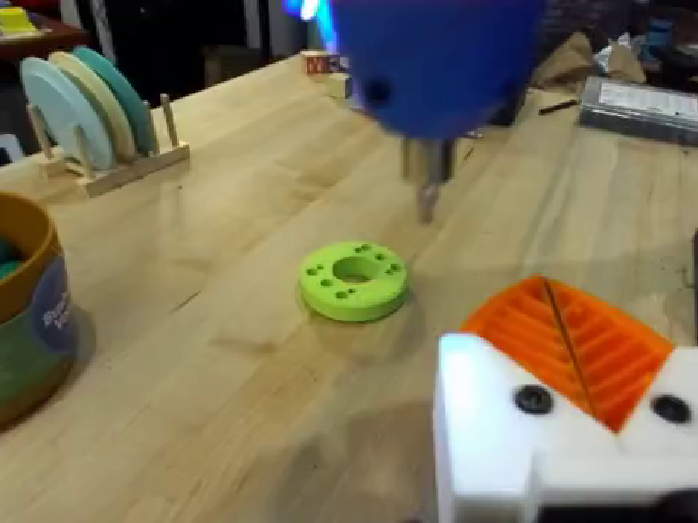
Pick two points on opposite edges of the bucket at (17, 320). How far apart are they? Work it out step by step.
True size ≈ 14.2 cm
Endpoints: (17, 195), (17, 420)
Size in the image = 420 - 195 = 225 px
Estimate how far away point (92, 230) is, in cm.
48.1
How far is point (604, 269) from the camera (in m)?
0.50
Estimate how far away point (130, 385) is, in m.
0.35
